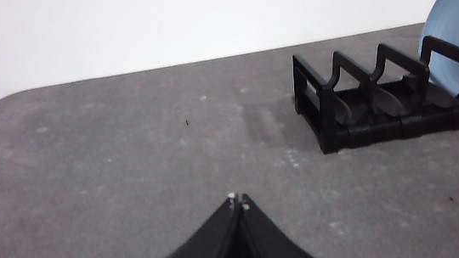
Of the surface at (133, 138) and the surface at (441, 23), the surface at (441, 23) is higher.
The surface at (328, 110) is 4.8 centimeters above the table.
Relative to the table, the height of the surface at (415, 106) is 2.8 centimeters.
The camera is 22.5 centimeters above the table.
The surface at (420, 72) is 6.9 centimeters above the table.
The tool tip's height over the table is 13.9 centimeters.
